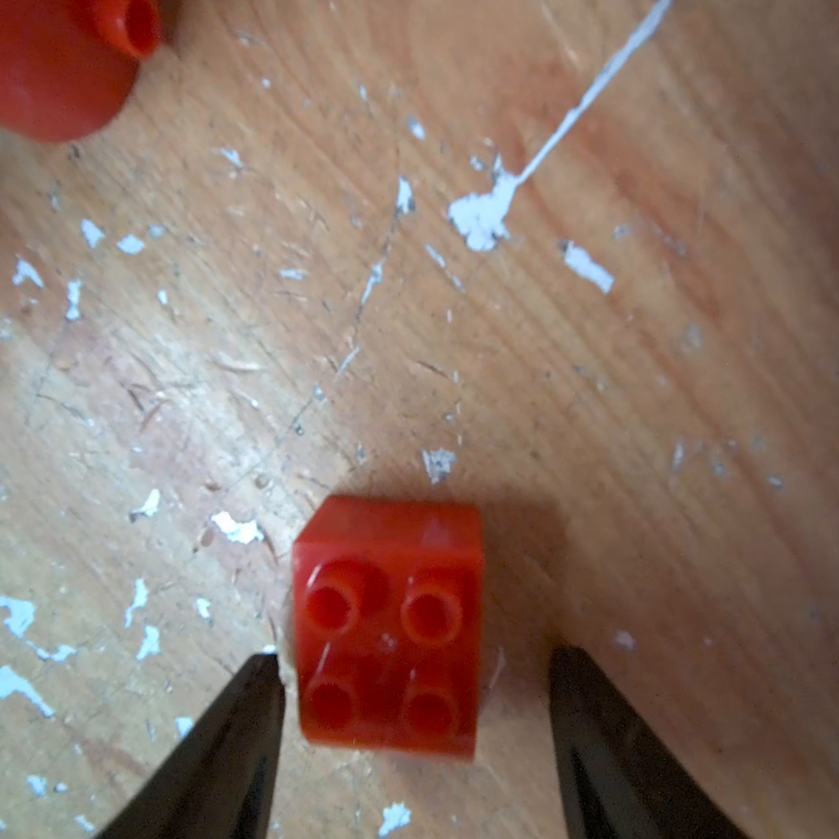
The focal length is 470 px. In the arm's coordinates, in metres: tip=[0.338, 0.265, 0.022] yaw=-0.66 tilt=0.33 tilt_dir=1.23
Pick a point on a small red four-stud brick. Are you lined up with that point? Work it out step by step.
Small red four-stud brick: pixel (389, 624)
Spot straight below the gripper: (422, 652)
Offset right in the image ≈ -0.003 m
Offset up in the image ≈ 0.020 m
Image right, in the arm's axes = (cos(yaw), sin(yaw)) = (cos(-0.66), sin(-0.66)) = (0.790, -0.613)
Image up, in the arm's axes = (-sin(yaw), cos(yaw)) = (0.613, 0.790)
Move = offset right × image right + offset up × image up = -0.003 × (0.790, -0.613) + 0.020 × (0.613, 0.790) = (0.010, 0.018) m
New position = tip + move = (0.338, 0.265) + (0.010, 0.018) = (0.348, 0.283) m
Length of the move = √(0.010² + 0.018²) = 0.021 m
Lined up (within 0.02 m)? 0.021 ≥ 0.02, so no
